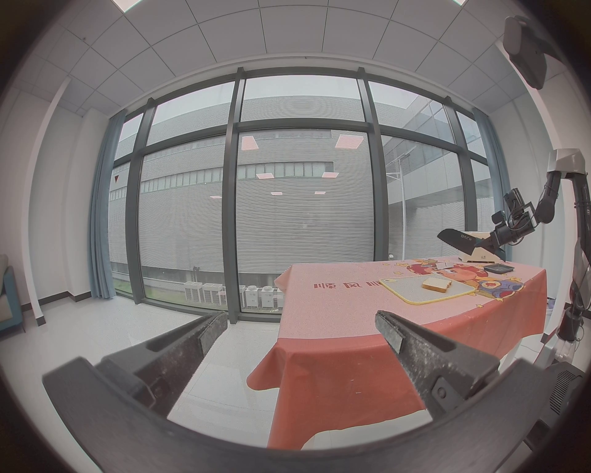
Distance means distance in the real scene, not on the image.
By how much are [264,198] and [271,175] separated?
24.1 centimetres

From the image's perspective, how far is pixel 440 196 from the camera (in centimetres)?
144.5

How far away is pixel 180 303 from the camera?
5.254 ft

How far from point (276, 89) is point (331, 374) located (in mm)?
2356

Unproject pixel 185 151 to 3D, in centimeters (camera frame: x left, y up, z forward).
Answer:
(127.6, 99.2, 150.2)

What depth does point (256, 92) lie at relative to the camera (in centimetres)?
148.2

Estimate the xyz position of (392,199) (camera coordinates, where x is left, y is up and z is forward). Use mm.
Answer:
(-999, 378, 1456)

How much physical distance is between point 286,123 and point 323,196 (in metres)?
0.87

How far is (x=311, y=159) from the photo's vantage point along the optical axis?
1512 millimetres

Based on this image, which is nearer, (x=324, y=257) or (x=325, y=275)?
(x=325, y=275)

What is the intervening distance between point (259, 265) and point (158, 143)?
6.574 ft

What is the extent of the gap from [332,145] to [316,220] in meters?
0.81

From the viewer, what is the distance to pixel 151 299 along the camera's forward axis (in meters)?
1.60

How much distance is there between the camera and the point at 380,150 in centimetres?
134.1

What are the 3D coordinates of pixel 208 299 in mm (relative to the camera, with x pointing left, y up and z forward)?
(954, -699, 1583)

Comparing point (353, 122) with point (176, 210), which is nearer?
point (353, 122)

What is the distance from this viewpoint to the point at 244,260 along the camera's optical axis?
156.0 cm

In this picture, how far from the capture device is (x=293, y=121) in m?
1.45

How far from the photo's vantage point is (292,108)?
148.0cm

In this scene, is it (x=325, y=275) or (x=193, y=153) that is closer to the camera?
(x=325, y=275)

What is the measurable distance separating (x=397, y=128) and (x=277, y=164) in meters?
1.46
